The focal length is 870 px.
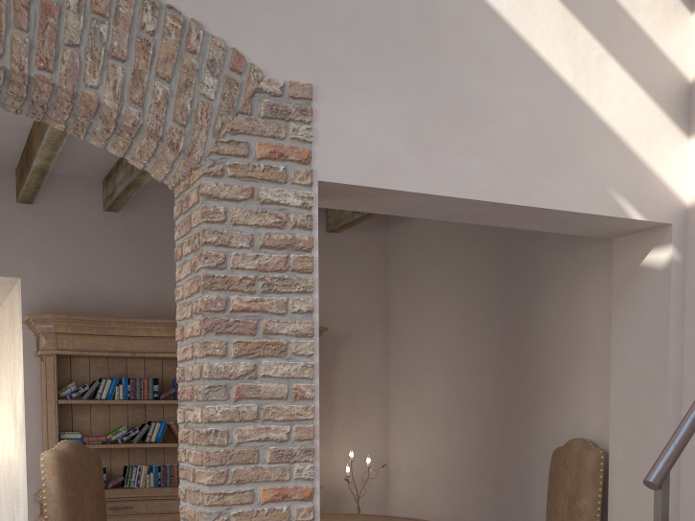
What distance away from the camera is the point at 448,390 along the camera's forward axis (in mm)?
5917

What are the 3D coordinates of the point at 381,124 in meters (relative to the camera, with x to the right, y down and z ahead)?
(0.13, -0.50, 3.57)

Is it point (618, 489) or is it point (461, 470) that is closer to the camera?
point (618, 489)

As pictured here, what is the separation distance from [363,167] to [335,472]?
11.3ft

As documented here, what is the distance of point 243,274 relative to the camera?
3.21m

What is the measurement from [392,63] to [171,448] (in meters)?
3.27

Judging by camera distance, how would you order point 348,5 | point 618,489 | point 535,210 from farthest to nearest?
1. point 618,489
2. point 535,210
3. point 348,5

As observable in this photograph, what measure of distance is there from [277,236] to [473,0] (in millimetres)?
1314

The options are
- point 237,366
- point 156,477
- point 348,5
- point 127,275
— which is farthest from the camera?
point 127,275

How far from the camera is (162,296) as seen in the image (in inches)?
238

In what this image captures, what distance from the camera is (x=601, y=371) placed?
15.1ft

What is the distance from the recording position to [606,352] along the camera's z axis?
4.58m

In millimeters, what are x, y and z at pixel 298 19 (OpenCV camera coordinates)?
(-179, -848, 3478)

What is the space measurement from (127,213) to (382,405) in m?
2.31

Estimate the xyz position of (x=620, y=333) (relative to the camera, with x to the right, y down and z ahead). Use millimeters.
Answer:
(1363, 362, 4384)

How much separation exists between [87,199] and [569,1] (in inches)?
130

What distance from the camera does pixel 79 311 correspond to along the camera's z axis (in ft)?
18.9

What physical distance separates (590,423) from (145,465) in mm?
2943

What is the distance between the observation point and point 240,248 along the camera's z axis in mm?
3223

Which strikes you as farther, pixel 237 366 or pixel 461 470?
pixel 461 470

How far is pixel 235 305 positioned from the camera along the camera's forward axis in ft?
10.4

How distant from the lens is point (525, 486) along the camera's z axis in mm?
5045
